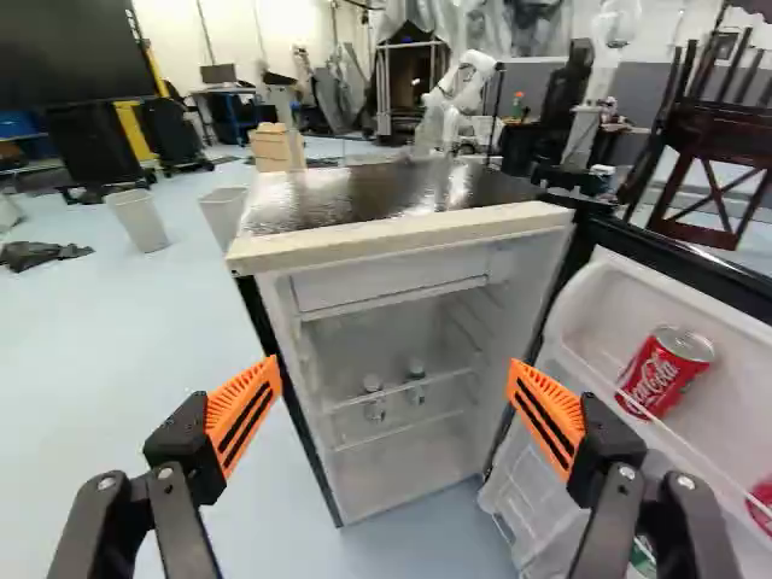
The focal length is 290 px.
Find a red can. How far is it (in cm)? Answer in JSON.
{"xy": [666, 369], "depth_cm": 28.6}
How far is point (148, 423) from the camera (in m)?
1.008
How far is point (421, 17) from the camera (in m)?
4.028
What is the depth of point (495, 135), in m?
2.207
